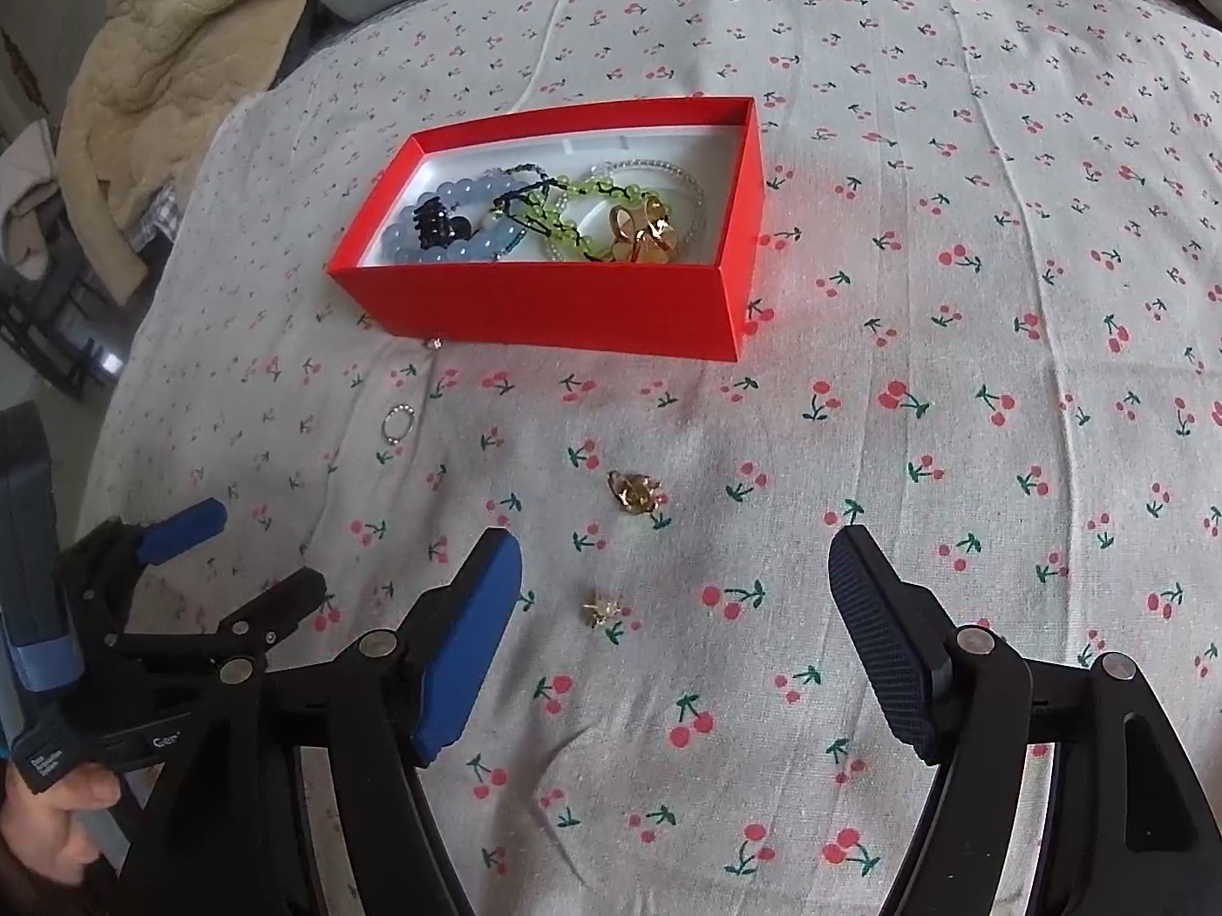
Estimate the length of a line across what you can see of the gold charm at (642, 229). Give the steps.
Actual size ≈ 2.3 cm
Edges: (612, 231), (674, 228)
Size in the image = sqrt((674 - 612)^2 + (231 - 228)^2) = 62 px
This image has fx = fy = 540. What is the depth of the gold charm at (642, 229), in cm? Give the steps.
Depth = focal length * actual size / size in the image = 540 * 2.3 / 62 = 20.0 cm
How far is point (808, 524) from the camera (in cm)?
16.3
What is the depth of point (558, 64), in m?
0.33
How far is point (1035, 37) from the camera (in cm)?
24.9
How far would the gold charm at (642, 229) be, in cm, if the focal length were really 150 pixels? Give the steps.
Depth = focal length * actual size / size in the image = 150 * 2.3 / 62 = 5.6 cm
